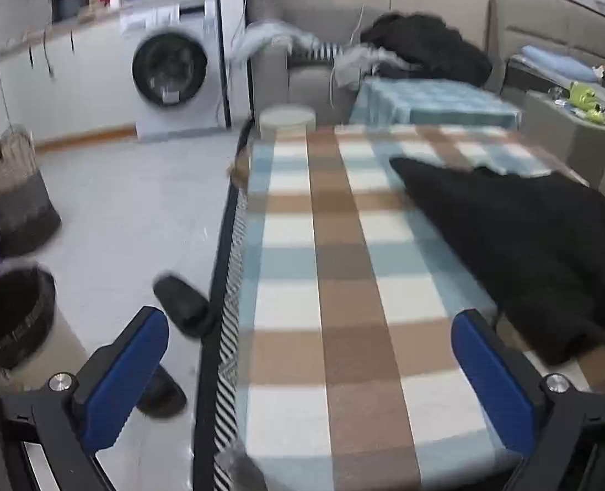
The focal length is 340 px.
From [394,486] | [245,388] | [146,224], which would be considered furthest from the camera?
[146,224]

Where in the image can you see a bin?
[15, 313]

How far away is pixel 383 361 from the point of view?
1.125ft

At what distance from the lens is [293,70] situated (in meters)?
1.92

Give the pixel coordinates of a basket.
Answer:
(15,208)

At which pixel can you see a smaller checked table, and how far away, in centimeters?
(434, 103), 138.7 centimeters

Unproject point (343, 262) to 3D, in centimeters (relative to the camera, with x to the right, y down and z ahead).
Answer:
(5.7, 2.3, 46.7)

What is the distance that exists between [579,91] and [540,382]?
1.56m

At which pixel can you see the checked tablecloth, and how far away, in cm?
[352, 307], 40.3 cm

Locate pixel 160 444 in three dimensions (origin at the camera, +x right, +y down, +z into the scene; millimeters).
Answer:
(-352, 505, 692)

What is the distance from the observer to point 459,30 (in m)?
2.42

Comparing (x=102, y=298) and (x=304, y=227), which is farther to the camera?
(x=102, y=298)

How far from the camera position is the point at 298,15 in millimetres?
2314

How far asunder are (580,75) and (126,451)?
389.2 centimetres

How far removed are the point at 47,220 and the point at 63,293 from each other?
510 millimetres

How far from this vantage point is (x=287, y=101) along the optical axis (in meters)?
1.92

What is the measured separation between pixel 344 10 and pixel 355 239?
2.66 metres

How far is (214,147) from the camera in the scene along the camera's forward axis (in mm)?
2104

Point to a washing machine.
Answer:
[170, 70]

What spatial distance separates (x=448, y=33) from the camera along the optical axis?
1.89m

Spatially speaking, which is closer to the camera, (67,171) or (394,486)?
(394,486)

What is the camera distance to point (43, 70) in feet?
6.51
